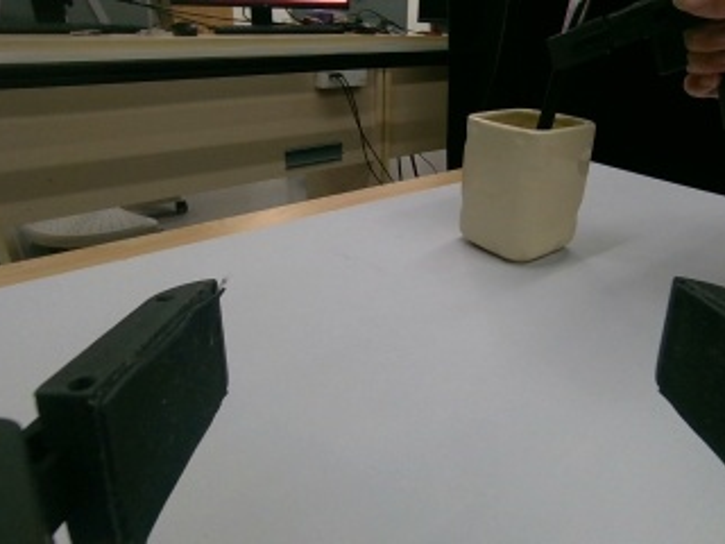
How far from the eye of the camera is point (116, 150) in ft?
4.401

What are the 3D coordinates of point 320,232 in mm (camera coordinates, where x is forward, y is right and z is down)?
(464, -38, -37)

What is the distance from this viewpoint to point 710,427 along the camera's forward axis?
7.9cm

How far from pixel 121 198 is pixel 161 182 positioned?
116mm

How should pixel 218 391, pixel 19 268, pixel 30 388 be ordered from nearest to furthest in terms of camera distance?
pixel 218 391, pixel 30 388, pixel 19 268

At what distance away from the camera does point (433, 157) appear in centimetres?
203.9

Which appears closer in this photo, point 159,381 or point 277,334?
point 159,381

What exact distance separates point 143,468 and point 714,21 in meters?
0.397

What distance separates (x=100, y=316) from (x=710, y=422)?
348 millimetres

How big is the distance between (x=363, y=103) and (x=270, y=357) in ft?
4.927

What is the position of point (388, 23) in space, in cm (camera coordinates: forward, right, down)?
(188.5, 10.2, -95.7)

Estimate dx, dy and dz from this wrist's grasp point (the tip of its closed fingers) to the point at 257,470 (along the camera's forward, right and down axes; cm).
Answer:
(10.8, -6.2, 8.1)

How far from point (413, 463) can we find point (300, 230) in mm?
289

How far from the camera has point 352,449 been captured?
23.0 centimetres

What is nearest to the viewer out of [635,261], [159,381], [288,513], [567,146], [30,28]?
[159,381]

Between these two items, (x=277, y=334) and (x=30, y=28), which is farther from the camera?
(x=30, y=28)

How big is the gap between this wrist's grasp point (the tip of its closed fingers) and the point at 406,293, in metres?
0.247

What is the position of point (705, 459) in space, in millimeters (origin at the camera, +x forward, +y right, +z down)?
(218, 159, 87)

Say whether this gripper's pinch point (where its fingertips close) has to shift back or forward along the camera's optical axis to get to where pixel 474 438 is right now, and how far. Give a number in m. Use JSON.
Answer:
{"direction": "forward", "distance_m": 0.122}

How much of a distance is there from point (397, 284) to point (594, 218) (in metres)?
0.249

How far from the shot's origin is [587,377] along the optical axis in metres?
0.272

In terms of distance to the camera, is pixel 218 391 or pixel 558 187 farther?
pixel 558 187

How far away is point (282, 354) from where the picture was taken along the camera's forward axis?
0.298 m

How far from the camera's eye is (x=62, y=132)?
125.8 centimetres

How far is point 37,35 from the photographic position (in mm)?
1257

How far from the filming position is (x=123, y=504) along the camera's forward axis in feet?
0.215

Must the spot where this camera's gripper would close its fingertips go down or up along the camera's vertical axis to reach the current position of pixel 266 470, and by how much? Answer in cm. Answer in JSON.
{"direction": "down", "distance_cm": 8.1}
